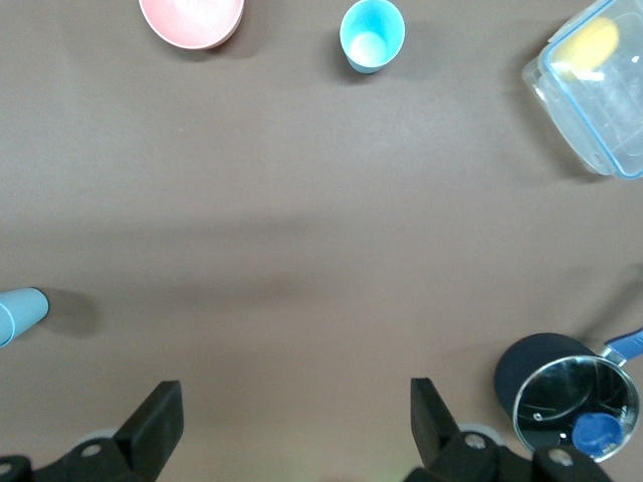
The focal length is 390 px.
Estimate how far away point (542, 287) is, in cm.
59.5
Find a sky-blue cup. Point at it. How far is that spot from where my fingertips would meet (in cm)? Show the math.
Where the fingertips would meet: pixel (298, 384), depth ≈ 16.4 cm
Sky-blue cup: pixel (372, 30), depth ≈ 52.8 cm
Forward = object depth - fingertip depth = 52.8 - 16.4 = 36.4 cm
Right of the fingertips ≈ 7.7 cm
Down from the fingertips ≈ -35.0 cm
Total distance = √(forward² + right² + down²) = √(36.4² + 7.7² + (-35.0)²) = 51.1 cm
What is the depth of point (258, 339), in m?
0.633
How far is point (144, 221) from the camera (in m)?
0.604
